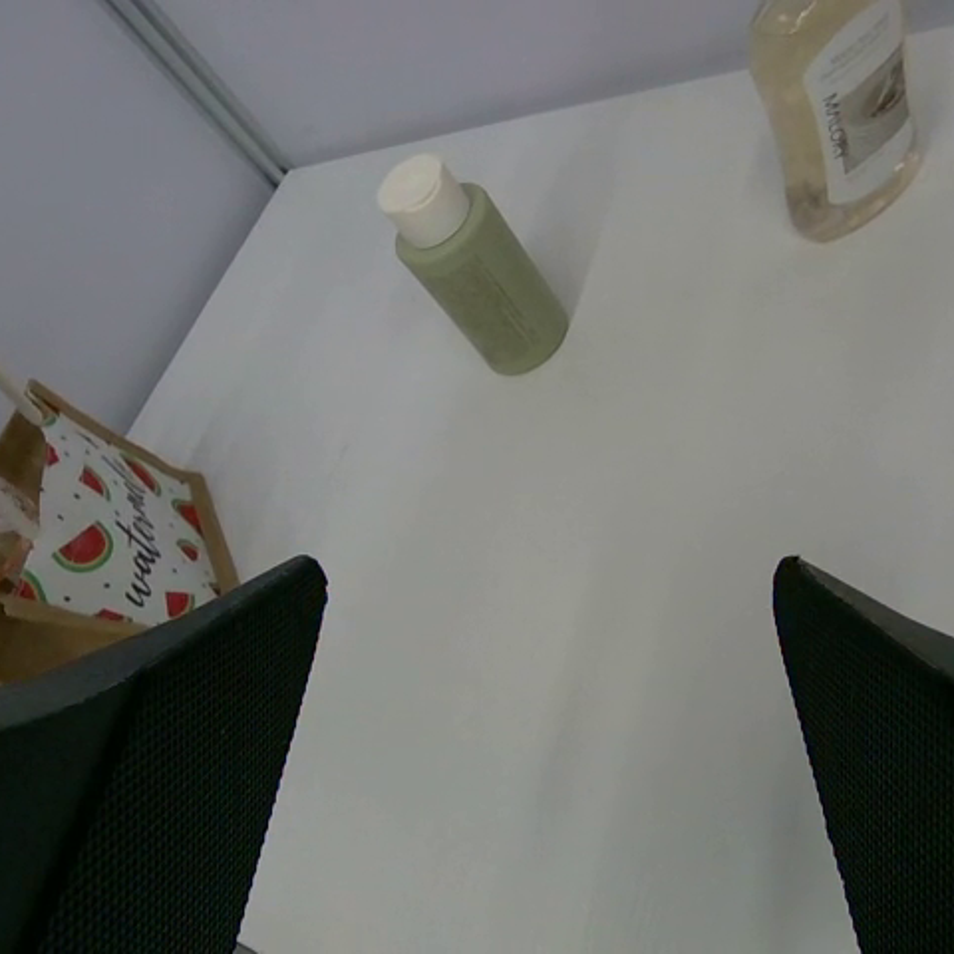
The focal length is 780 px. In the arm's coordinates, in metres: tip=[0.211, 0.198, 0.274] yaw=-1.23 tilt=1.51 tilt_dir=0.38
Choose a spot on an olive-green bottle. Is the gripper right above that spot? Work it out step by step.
Olive-green bottle: pixel (456, 243)
Where the gripper would land: (830, 822)
Offset right in the picture ≈ -0.133 m
Offset up in the picture ≈ 0.317 m
Picture right, in the arm's axes = (cos(yaw), sin(yaw)) = (cos(-1.23), sin(-1.23)) = (0.334, -0.942)
Picture up, in the arm's axes = (-sin(yaw), cos(yaw)) = (0.942, 0.334)
Move = offset right * picture right + offset up * picture up = -0.133 * (0.334, -0.942) + 0.317 * (0.942, 0.334) = (0.254, 0.231) m
Goal = tip + move = (0.211, 0.198) + (0.254, 0.231) = (0.465, 0.429) m
Length of the move = sqrt(0.254^2 + 0.231^2) = 0.343 m
Lined up (within 0.02 m)? 0.343 >= 0.02, so no
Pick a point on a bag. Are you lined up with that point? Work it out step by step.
Bag: pixel (130, 551)
Where the gripper would land: (830, 822)
Offset right in the picture ≈ -0.365 m
Offset up in the picture ≈ 0.165 m
Picture right, in the arm's axes = (cos(yaw), sin(yaw)) = (cos(-1.23), sin(-1.23)) = (0.334, -0.942)
Picture up, in the arm's axes = (-sin(yaw), cos(yaw)) = (0.942, 0.334)
Move = offset right * picture right + offset up * picture up = -0.365 * (0.334, -0.942) + 0.165 * (0.942, 0.334) = (0.034, 0.399) m
Goal = tip + move = (0.211, 0.198) + (0.034, 0.399) = (0.245, 0.597) m
Length of the move = sqrt(0.034^2 + 0.399^2) = 0.400 m
Lined up (within 0.02 m)? 0.400 >= 0.02, so no
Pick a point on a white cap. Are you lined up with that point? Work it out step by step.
White cap: pixel (424, 199)
Where the gripper would land: (830, 822)
Offset right in the picture ≈ -0.135 m
Offset up in the picture ≈ 0.323 m
Picture right, in the arm's axes = (cos(yaw), sin(yaw)) = (cos(-1.23), sin(-1.23)) = (0.334, -0.942)
Picture up, in the arm's axes = (-sin(yaw), cos(yaw)) = (0.942, 0.334)
Move = offset right * picture right + offset up * picture up = -0.135 * (0.334, -0.942) + 0.323 * (0.942, 0.334) = (0.259, 0.235) m
Goal = tip + move = (0.211, 0.198) + (0.259, 0.235) = (0.470, 0.433) m
Length of the move = sqrt(0.259^2 + 0.235^2) = 0.350 m
Lined up (within 0.02 m)? 0.350 >= 0.02, so no
